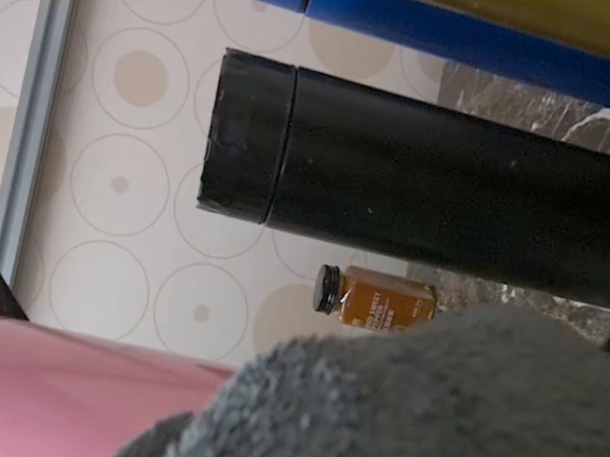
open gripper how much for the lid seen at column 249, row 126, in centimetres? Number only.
2.8
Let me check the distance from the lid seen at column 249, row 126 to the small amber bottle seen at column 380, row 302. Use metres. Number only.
0.346
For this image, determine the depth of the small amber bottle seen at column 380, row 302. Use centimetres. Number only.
56.4
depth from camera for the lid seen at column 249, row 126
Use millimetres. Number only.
237
